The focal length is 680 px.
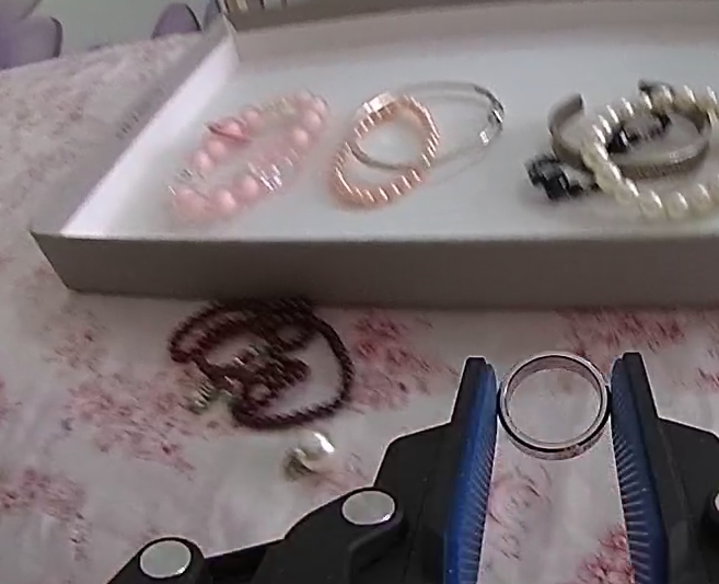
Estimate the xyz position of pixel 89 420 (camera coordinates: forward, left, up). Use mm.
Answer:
(242, 106, -50)

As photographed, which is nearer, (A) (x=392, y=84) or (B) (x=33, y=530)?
(B) (x=33, y=530)

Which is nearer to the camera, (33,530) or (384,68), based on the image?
(33,530)

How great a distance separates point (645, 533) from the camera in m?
0.074

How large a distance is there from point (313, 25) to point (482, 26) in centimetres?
10.4

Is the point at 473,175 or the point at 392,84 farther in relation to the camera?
the point at 392,84

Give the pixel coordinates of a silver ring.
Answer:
(553, 408)

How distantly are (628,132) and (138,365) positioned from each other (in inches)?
8.47

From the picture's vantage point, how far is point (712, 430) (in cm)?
16.5

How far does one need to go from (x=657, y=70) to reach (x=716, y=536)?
276mm

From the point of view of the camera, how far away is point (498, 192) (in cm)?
25.8

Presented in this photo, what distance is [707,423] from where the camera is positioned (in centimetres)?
16.7

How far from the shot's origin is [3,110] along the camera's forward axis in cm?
52.3

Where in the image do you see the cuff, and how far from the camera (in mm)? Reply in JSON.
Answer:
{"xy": [645, 147], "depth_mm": 248}

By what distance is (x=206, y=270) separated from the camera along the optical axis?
0.247 m

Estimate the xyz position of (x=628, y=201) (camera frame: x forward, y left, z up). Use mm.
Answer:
(221, -93, 31)

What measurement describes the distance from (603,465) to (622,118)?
5.72 inches

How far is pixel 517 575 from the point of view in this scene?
0.158 m

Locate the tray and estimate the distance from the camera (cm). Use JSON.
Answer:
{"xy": [445, 268], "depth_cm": 20.8}

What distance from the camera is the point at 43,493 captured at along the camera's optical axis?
8.78 inches
